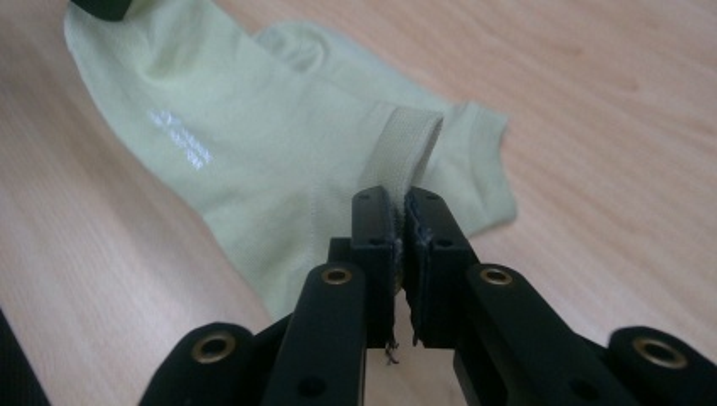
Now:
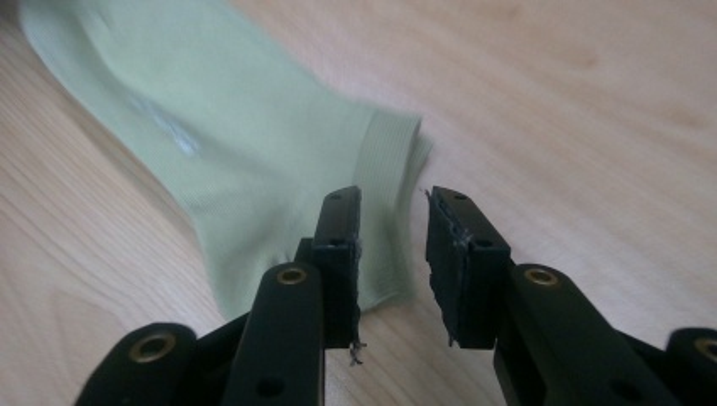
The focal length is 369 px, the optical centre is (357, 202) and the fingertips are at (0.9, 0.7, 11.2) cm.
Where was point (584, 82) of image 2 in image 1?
[630, 100]
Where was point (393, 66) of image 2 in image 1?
[496, 78]
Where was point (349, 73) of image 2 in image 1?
[465, 80]
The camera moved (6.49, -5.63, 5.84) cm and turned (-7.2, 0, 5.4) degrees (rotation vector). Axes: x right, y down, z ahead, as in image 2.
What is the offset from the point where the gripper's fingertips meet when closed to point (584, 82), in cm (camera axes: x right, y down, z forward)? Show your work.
Same point in image 1: (630, 100)
Lens distortion: small
With the camera's turn undone = (630, 100) rotated by (7.2, 0, -5.4) degrees = (630, 21)
Shift in y = 21 - 82 = -61 px
Pixels from centre = 21 - 202 = -181 px
Depth = (focal length * move down - pixels from centre * move ahead) / shift = (369 * (-5.63) - (-181) * 5.84) / (-61) = (-2077.47 - (-1057.04)) / (-61) = -1020.43 / (-61) = 16.7 cm
Right of the camera = (x - centre x) * depth / focal length = (584 - 357) * 16.7 / 369 = 10.3 cm
Down from the camera = (y - centre y) * depth / focal length = (82 - 202) * 16.7 / 369 = -5.4 cm
Offset = (right, down, depth) - fingertips = (10.3, -5.4, 16.7) - (0.9, 0.7, 11.2) = (9.4, -6.1, 5.5) cm
Would closing now pinch that exact spot? no
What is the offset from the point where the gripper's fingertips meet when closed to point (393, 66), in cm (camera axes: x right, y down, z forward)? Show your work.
Same point in image 1: (496, 78)
Lens distortion: small
With the camera's turn undone = (496, 78) rotated by (7.2, 0, -5.4) degrees = (488, 10)
Shift in x = 488 - 393 = 95 px
Pixels from centre = 488 - 357 = 131 px
Depth = (focal length * move right - pixels from centre * move ahead) / shift = (369 * 6.49 - 131 * 5.84) / 95 = (2394.81 - 765.04) / 95 = 1629.77 / 95 = 17.2 cm
Right of the camera = (x - centre x) * depth / focal length = (393 - 357) * 17.2 / 369 = 1.7 cm
Down from the camera = (y - centre y) * depth / focal length = (66 - 202) * 17.2 / 369 = -6.3 cm
Offset = (right, down, depth) - fingertips = (1.7, -6.3, 17.2) - (0.9, 0.7, 11.2) = (0.8, -7.0, 6.0) cm
Would closing now pinch that exact spot? no
